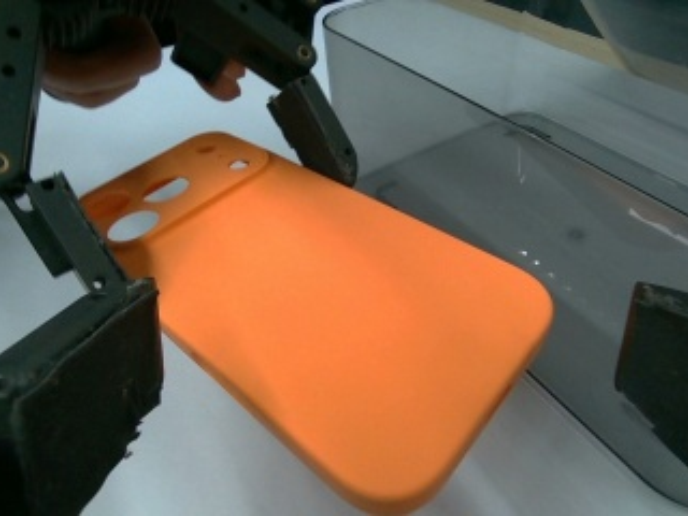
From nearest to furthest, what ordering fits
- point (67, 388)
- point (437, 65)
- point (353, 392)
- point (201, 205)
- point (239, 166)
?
point (67, 388) < point (353, 392) < point (201, 205) < point (239, 166) < point (437, 65)

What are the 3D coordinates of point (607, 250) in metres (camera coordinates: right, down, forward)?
(0.074, -0.002, 0.130)

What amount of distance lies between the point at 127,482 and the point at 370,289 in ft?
0.420

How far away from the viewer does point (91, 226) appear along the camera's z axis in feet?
0.335

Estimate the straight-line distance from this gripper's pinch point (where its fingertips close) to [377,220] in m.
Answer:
0.027

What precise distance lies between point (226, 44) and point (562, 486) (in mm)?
183

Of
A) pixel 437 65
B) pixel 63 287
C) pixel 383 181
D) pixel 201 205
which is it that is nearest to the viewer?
pixel 201 205

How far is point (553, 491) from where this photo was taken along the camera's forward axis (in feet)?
0.513

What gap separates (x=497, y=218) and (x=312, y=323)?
0.307 ft

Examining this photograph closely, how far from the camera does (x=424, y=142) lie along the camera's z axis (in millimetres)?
180

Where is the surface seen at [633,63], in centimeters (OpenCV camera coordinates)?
(17.9, -12.0, 28.7)

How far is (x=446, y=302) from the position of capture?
0.330 feet

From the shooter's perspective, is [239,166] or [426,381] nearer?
[426,381]

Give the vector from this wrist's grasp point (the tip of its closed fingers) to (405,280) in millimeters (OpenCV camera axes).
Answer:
(6, -1, -5)

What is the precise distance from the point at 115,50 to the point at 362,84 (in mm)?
95

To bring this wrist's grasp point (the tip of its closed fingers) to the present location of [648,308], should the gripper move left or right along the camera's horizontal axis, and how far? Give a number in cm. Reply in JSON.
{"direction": "right", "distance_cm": 5.2}

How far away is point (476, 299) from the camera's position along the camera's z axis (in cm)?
10.1

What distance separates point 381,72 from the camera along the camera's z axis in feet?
0.594

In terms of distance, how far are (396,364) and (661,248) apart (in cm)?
7.7

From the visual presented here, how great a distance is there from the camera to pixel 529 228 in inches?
6.03

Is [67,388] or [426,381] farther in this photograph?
[426,381]

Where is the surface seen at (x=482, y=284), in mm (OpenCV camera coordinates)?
(31, 6, 105)

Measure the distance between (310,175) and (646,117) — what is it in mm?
261

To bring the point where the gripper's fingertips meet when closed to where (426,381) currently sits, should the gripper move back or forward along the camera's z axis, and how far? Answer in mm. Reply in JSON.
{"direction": "back", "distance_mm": 25}

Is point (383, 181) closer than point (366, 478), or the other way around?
point (366, 478)

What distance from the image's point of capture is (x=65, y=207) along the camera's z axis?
0.100 metres

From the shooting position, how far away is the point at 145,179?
0.543 ft
